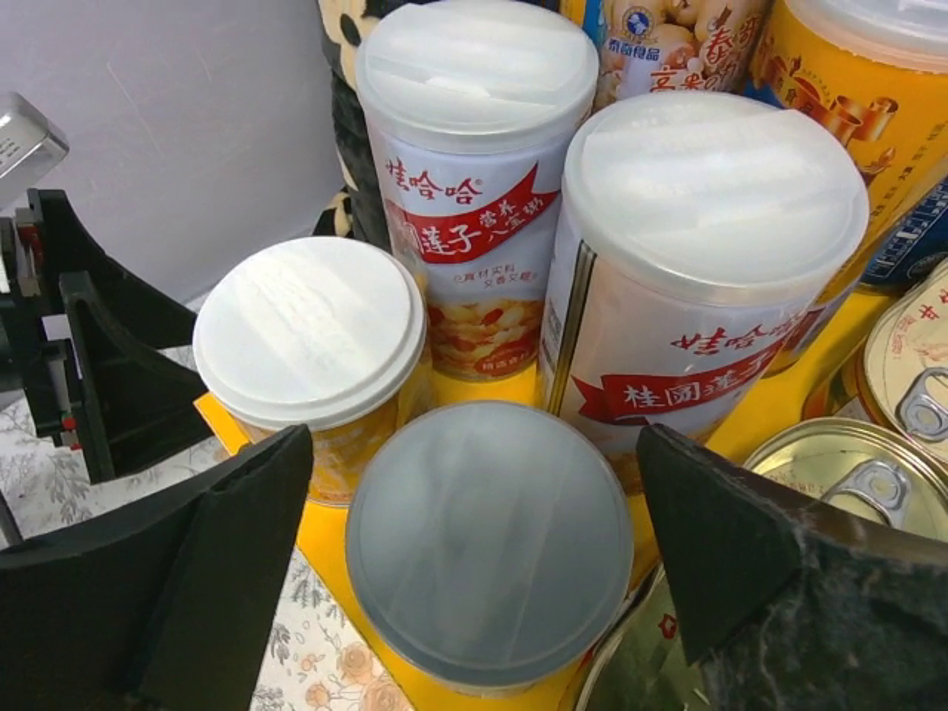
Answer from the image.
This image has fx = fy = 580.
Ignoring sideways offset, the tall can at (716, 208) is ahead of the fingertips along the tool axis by 2.1 centimetres.
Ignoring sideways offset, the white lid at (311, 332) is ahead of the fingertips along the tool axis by 2.8 centimetres.
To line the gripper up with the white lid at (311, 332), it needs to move 4.6 centimetres left.
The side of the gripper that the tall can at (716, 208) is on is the right.
